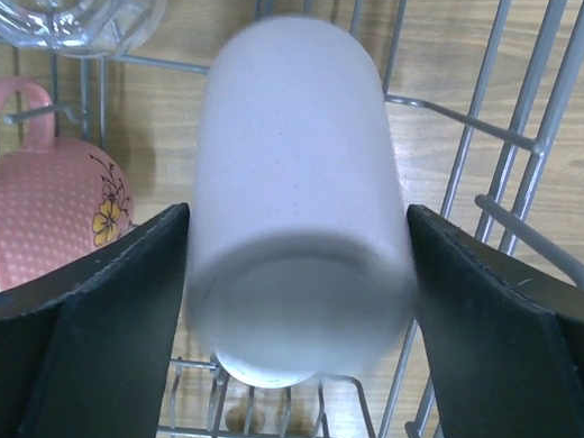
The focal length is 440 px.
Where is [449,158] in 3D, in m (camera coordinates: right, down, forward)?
(0.118, -0.044, 0.329)

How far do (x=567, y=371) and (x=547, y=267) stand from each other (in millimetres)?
323

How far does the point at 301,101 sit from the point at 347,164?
2.9 centimetres

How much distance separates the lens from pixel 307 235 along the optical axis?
0.353 ft

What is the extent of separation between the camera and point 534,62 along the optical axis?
0.549 feet

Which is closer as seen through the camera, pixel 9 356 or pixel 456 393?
pixel 9 356

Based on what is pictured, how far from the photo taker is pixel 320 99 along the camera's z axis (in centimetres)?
14.0

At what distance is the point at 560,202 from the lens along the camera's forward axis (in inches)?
13.32

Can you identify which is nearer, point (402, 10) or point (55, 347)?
point (55, 347)

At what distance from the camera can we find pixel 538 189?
336 millimetres

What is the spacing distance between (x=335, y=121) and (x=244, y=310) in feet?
0.203

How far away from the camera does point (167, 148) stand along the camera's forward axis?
1.054ft

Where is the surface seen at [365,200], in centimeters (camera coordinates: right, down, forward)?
(2.0, -0.4, 11.7)

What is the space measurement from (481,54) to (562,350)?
0.290m

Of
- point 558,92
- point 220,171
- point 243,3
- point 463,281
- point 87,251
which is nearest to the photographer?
point 463,281

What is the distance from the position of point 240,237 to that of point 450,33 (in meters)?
0.267

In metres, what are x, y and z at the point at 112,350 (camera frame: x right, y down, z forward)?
(-0.038, 0.028, 0.093)

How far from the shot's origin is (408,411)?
0.373 m

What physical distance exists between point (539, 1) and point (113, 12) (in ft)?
0.922

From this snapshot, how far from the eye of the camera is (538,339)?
7.1 cm

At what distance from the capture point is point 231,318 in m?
0.116

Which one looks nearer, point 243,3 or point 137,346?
point 137,346

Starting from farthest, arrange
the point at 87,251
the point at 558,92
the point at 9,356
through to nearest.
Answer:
1. the point at 87,251
2. the point at 558,92
3. the point at 9,356
